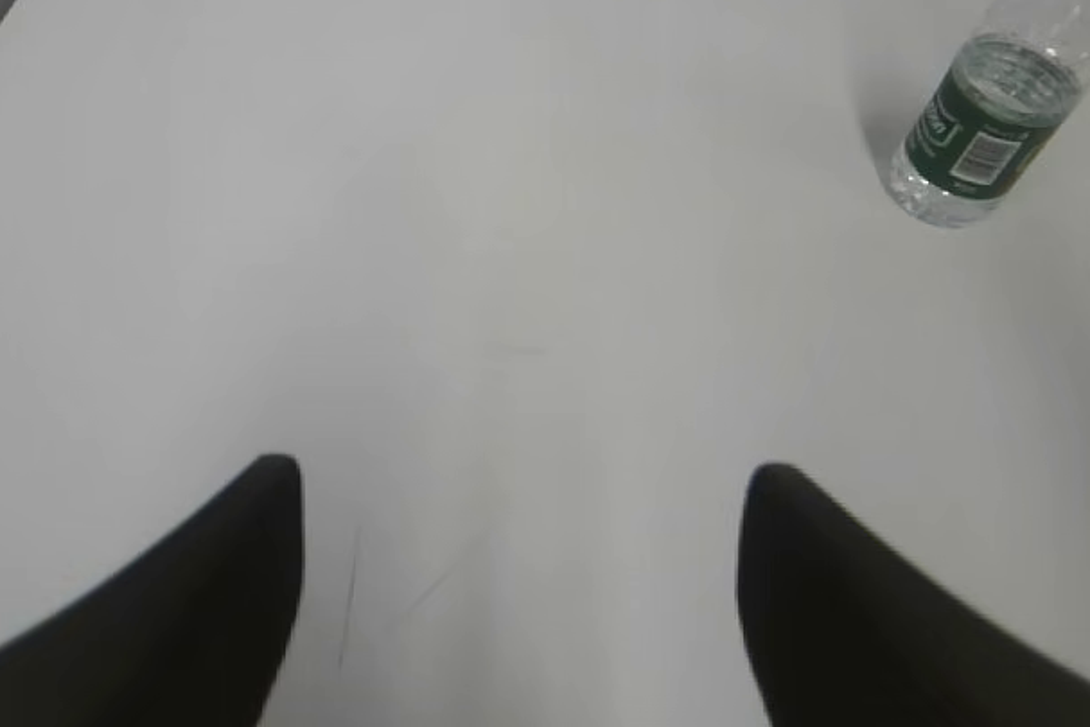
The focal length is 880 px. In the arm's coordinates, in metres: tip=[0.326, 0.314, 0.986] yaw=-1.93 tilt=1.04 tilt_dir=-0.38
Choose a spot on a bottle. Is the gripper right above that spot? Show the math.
Bottle: at (993, 110)
Where the gripper would land: below the image
Error right in the image ~ 0.227 m
Error up in the image ~ 0.269 m
Image right, in the arm's axes = (cos(yaw), sin(yaw)) = (cos(-1.93), sin(-1.93)) = (-0.352, -0.936)
Image up, in the arm's axes = (-sin(yaw), cos(yaw)) = (0.936, -0.352)
Move = error right * image right + error up * image up = 0.227 * (-0.352, -0.936) + 0.269 * (0.936, -0.352) = (0.172, -0.307) m
Goal = tip + move = (0.326, 0.314) + (0.172, -0.307) = (0.498, 0.007) m
Distance to move = sqrt(0.172**2 + (-0.307)**2) = 0.352 m
Lined up (within 0.02 m)? 0.352 >= 0.02, so no
